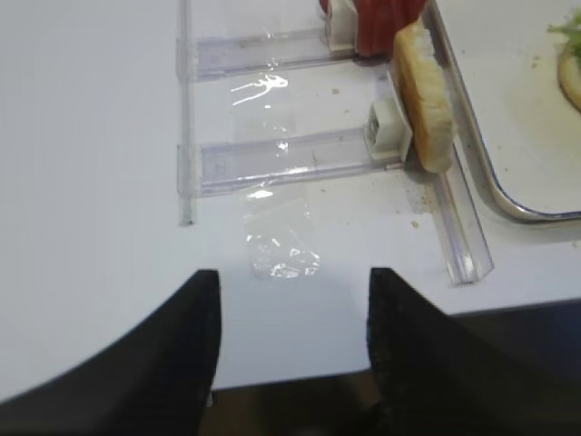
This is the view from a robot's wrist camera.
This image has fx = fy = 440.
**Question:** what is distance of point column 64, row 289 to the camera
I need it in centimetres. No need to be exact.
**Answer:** 28 centimetres.

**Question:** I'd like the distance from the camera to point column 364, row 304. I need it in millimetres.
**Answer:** 268 millimetres.

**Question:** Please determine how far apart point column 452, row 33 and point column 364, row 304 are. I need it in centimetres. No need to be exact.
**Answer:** 23 centimetres.

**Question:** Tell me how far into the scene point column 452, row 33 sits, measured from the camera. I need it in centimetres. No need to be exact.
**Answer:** 35 centimetres.

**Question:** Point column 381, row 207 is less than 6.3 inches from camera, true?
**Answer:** No.

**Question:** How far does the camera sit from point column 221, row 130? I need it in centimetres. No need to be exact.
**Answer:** 33 centimetres.

